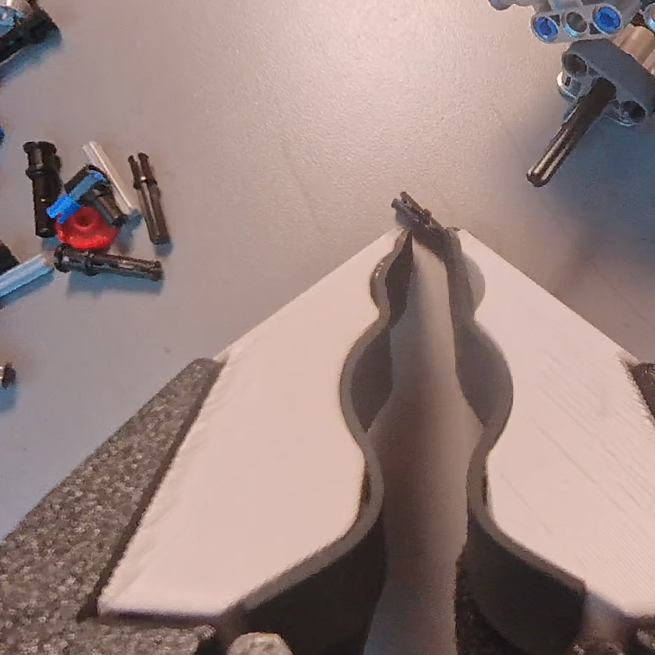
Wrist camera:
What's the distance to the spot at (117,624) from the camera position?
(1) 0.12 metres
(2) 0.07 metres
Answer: (2)
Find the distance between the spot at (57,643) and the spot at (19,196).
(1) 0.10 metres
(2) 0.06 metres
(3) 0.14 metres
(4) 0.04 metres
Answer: (3)
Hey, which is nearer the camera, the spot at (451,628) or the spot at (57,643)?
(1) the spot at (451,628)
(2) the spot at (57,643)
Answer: (2)
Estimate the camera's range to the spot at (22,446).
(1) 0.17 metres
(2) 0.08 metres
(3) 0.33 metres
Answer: (1)
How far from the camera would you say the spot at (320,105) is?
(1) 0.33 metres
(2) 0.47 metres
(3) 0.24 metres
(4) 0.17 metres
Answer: (4)
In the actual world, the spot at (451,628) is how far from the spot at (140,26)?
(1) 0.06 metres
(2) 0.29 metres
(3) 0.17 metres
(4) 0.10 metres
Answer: (3)
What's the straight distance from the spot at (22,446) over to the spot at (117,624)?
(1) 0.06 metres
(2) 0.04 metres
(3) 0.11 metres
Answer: (3)
